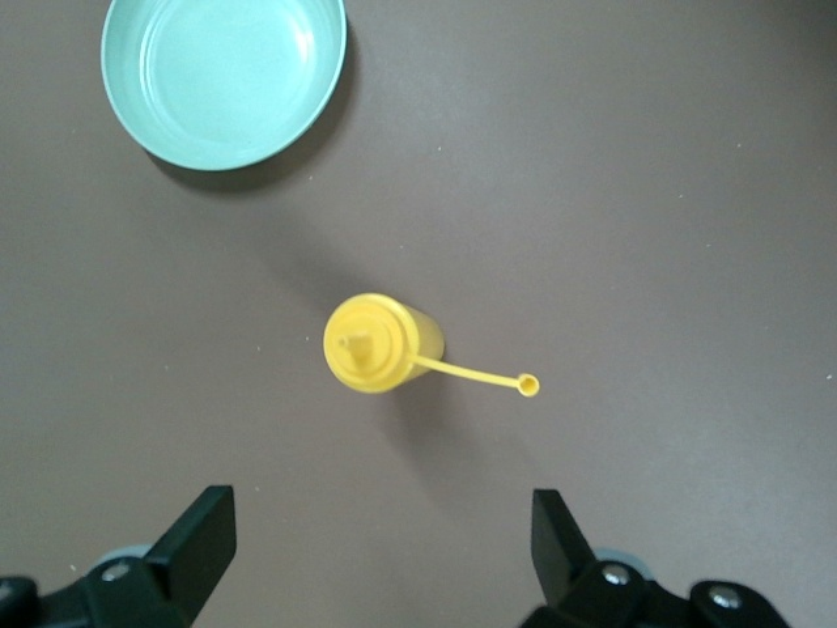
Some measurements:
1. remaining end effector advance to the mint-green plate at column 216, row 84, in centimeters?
Approximately 26.8 centimeters.
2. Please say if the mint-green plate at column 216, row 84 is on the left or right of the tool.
It's left for the mint-green plate at column 216, row 84.
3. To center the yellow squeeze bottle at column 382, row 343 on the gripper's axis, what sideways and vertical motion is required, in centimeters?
Go 0.6 centimeters left and 3.9 centimeters up.
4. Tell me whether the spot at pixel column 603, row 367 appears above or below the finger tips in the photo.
The spot at pixel column 603, row 367 appears above the finger tips in the photo.
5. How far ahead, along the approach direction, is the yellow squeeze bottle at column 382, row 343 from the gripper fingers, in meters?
Around 0.071 meters to go.
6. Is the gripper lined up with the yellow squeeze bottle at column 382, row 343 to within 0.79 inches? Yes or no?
No
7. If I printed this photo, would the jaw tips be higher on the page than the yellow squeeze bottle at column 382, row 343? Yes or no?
No.
